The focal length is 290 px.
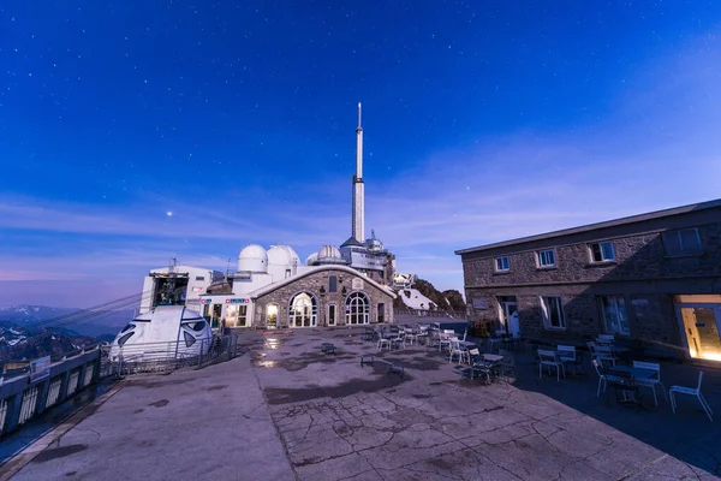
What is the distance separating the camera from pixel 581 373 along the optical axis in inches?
413

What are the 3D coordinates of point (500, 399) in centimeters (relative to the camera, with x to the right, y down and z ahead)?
(397, 452, 827)

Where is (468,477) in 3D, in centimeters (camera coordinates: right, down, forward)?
(173, 383, 470)

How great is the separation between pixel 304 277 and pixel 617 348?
2415 centimetres

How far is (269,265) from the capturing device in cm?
3912

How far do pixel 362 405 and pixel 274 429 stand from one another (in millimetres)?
2409

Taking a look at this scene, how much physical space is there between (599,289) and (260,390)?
16544mm

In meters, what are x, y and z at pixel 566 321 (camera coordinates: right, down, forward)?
(11.34, 4.46, 16.03)

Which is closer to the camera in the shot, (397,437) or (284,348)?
(397,437)

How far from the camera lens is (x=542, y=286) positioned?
686 inches

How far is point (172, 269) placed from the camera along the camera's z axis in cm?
3209

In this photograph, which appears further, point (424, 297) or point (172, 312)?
point (424, 297)

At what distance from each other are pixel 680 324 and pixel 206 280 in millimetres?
37126

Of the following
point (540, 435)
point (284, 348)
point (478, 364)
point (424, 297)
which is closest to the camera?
point (540, 435)

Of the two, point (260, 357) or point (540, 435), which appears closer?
point (540, 435)

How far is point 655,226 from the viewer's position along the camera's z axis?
42.7ft

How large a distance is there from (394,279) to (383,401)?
5982 cm

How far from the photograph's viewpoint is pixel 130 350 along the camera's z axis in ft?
43.2

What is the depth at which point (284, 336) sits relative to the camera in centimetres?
2309

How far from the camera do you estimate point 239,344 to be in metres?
19.0

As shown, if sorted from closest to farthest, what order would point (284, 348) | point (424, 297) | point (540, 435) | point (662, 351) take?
point (540, 435), point (662, 351), point (284, 348), point (424, 297)

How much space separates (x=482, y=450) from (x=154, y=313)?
15512 mm

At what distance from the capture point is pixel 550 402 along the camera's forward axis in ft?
26.0
